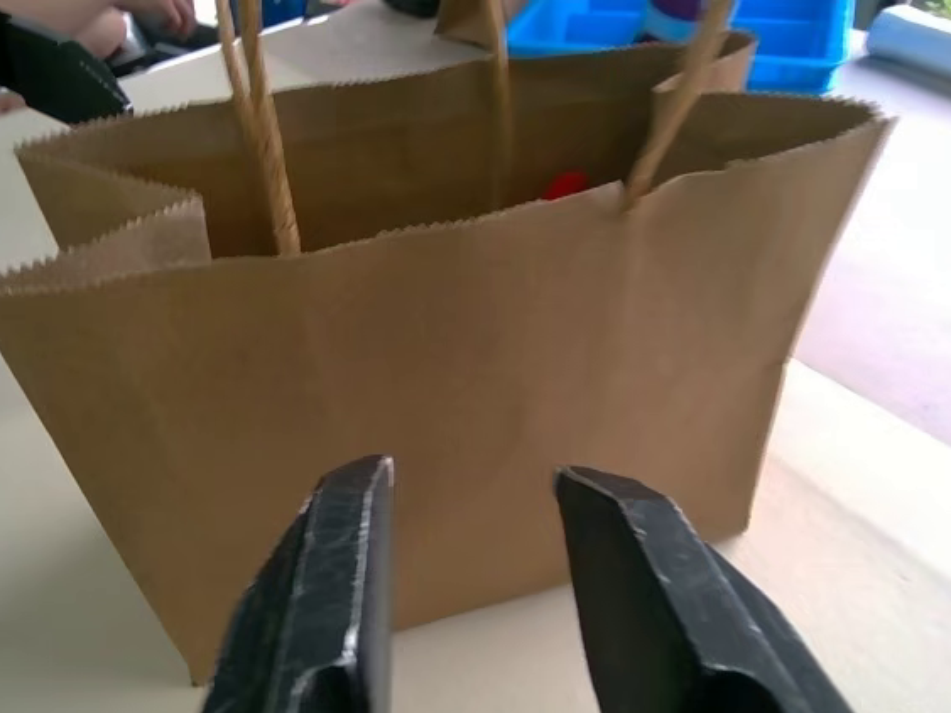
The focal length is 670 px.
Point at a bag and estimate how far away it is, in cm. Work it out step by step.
Pixel: (495, 345)
Endpoints: (37, 411), (862, 180)
Span in the image = sqrt((862 - 37)^2 + (411 - 180)^2) = 857 px
True span: about 19.6 cm
Depth = focal length * true span / span in the image = 670 * 19.6 / 857 = 15.3 cm
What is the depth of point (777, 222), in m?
0.16
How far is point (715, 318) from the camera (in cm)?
16.9
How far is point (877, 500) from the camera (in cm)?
23.4
